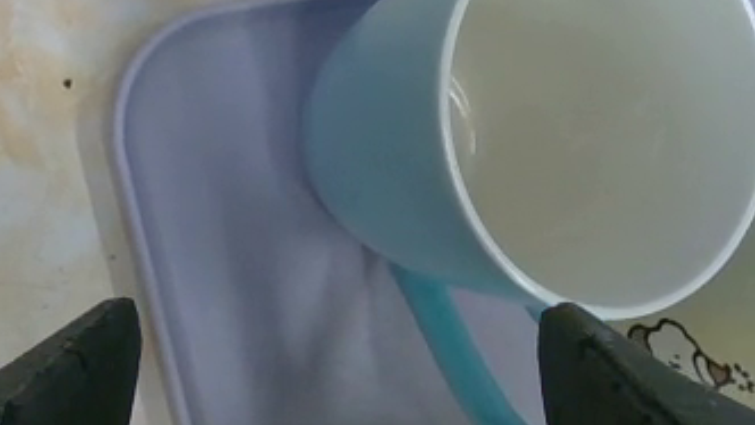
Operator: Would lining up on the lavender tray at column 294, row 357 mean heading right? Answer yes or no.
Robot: No.
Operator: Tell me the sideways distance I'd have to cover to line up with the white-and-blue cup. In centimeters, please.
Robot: Right 5.3 centimeters.
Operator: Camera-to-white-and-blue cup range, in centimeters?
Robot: ~24.0 centimeters.
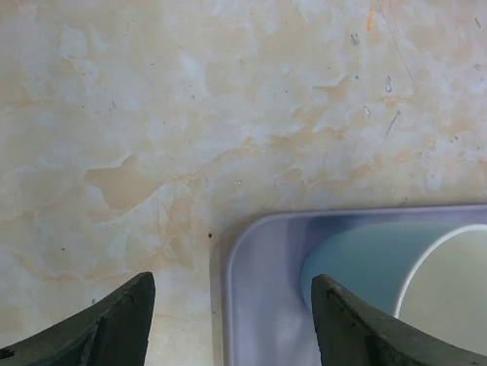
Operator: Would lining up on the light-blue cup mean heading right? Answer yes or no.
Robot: Yes.
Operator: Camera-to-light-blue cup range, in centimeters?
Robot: ~19.7 centimeters.
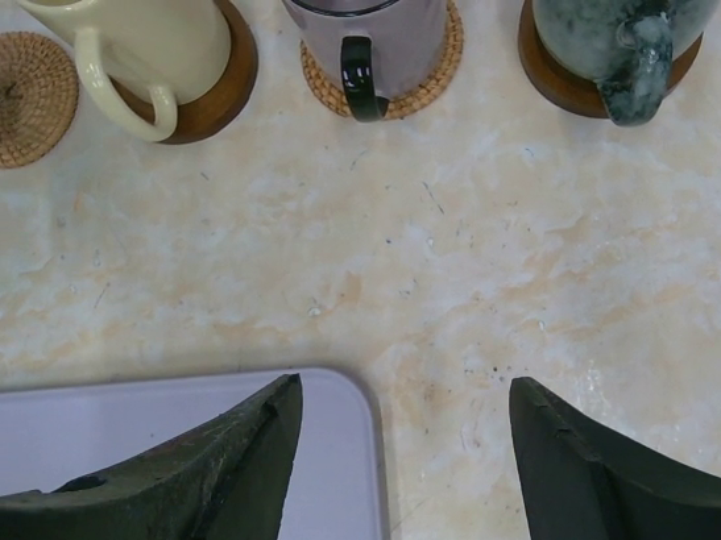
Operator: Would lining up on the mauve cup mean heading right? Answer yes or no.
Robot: No.
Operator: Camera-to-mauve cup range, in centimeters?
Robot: ~26.1 centimeters.
